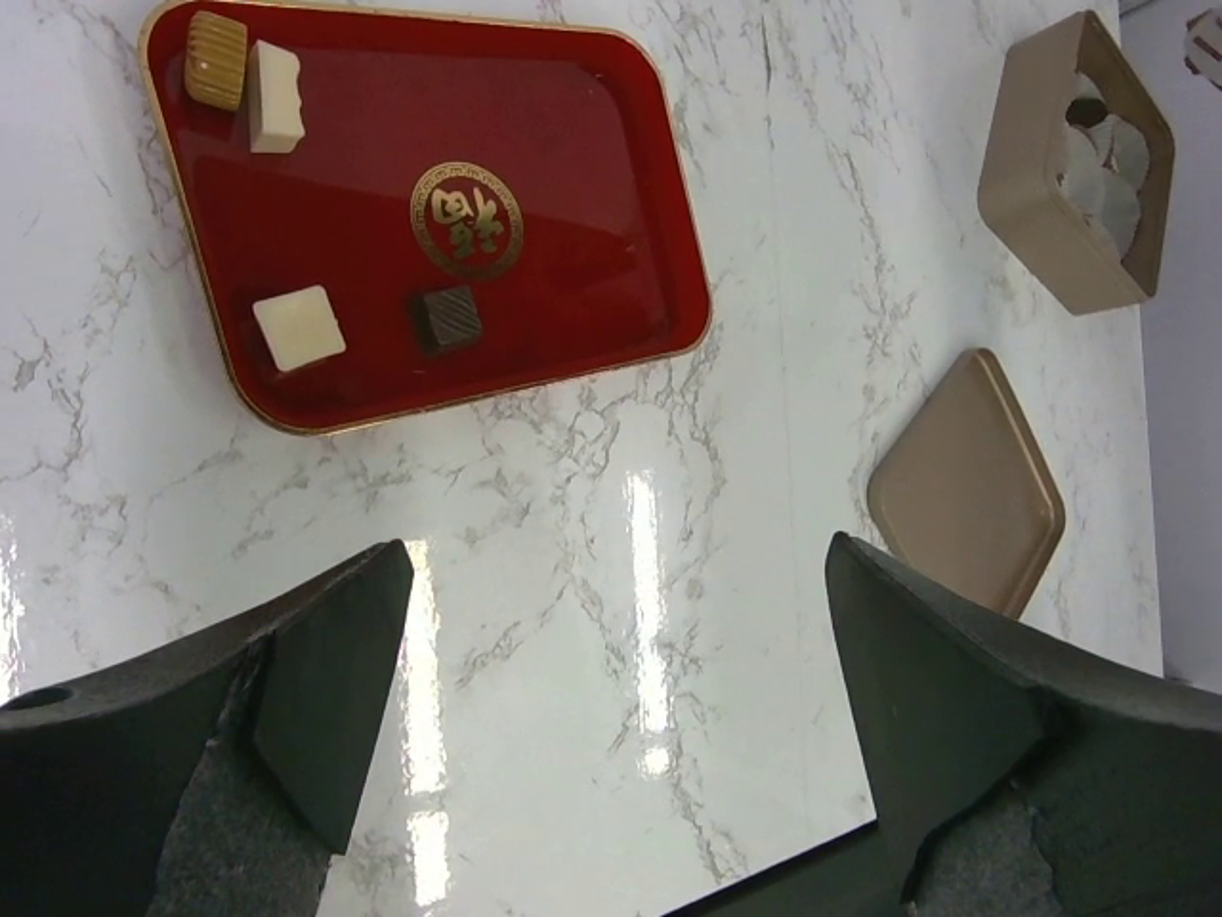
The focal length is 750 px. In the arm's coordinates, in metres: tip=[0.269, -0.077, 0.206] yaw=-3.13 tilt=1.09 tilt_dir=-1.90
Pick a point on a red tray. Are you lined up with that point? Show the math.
Red tray: at (545, 119)
Where the gripper would land, going straight down: (366, 549)
Gap right in the image: about 0.077 m
Gap up in the image: about 0.212 m
Image right, in the arm's axes = (cos(yaw), sin(yaw)) = (cos(-3.13), sin(-3.13)) = (-1.000, -0.012)
Image up, in the arm's axes = (-sin(yaw), cos(yaw)) = (0.012, -1.000)
Move = gap right * image right + gap up * image up = 0.077 * (-1.000, -0.012) + 0.212 * (0.012, -1.000) = (-0.074, -0.213) m
Goal = tip + move = (0.269, -0.077) + (-0.074, -0.213) = (0.195, -0.290) m
Distance to move = sqrt((-0.074)^2 + (-0.213)^2) = 0.225 m
Lined up (within 0.02 m)? 0.225 >= 0.02, so no
